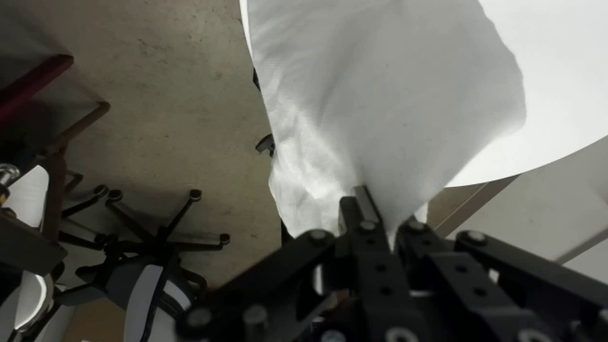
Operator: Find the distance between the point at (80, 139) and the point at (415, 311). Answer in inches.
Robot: 76.5 inches
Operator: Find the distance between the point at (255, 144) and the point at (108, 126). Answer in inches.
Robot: 26.9 inches
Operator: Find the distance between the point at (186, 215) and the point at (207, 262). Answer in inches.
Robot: 20.1 inches
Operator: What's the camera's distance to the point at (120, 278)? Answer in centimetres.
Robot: 157.6 centimetres
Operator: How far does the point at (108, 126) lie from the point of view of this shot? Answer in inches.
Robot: 64.5 inches
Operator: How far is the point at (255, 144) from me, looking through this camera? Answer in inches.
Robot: 69.2 inches
